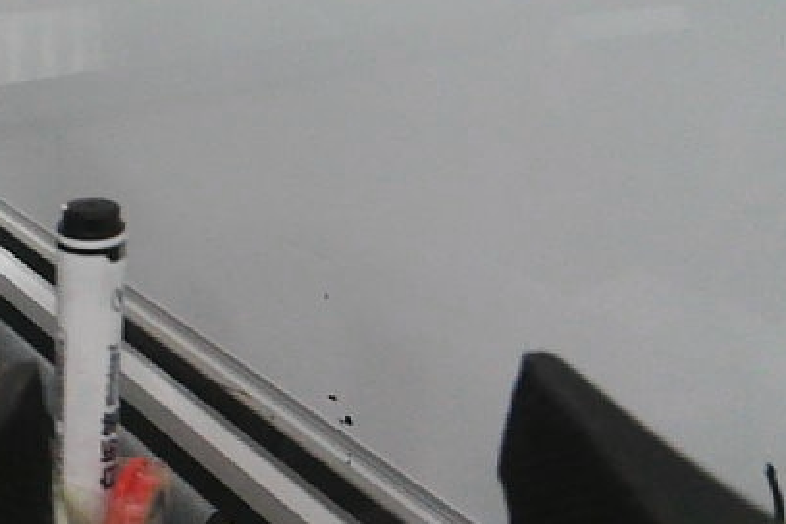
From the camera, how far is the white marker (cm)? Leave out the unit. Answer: 18.0
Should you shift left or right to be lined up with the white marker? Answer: left
